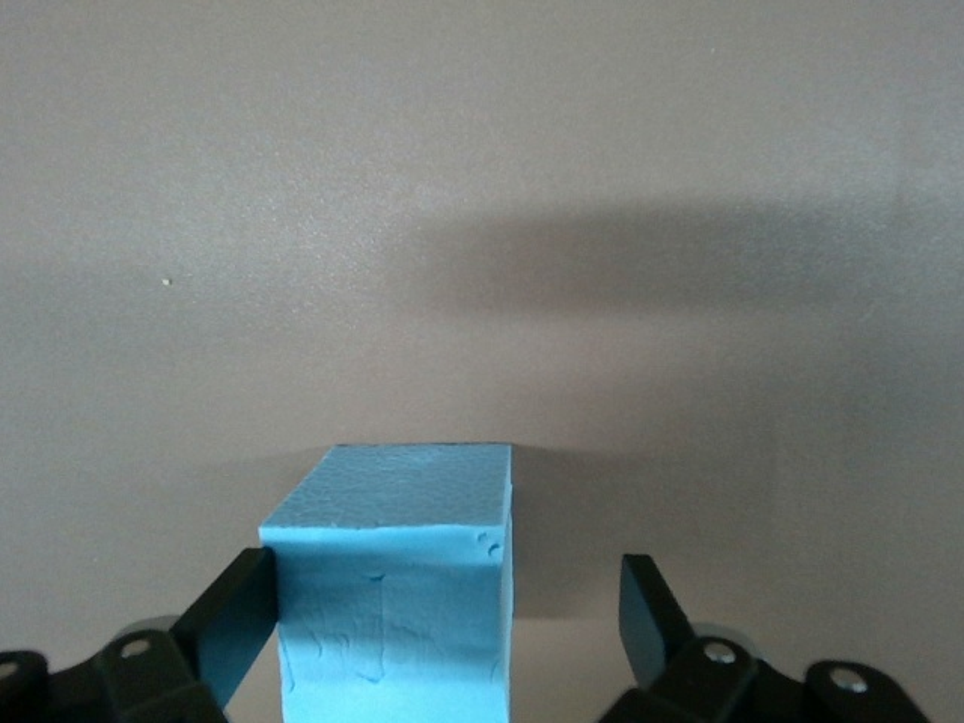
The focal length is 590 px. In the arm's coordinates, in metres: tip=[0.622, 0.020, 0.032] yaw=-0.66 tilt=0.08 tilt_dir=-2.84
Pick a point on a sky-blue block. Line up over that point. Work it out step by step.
Sky-blue block: at (389, 541)
Going straight down, the gripper lands at: (450, 588)
Offset right in the image ~ -0.009 m
Offset up in the image ~ 0.028 m
Image right, in the arm's axes = (cos(yaw), sin(yaw)) = (cos(-0.66), sin(-0.66)) = (0.790, -0.613)
Image up, in the arm's axes = (-sin(yaw), cos(yaw)) = (0.613, 0.790)
Move = offset right * image right + offset up * image up = -0.009 * (0.790, -0.613) + 0.028 * (0.613, 0.790) = (0.010, 0.028) m
Goal = tip + move = (0.622, 0.020) + (0.010, 0.028) = (0.632, 0.048) m
Length of the move = sqrt(0.010**2 + 0.028**2) = 0.030 m
Lined up to begin with (within 0.02 m)? 0.030 >= 0.02, so no
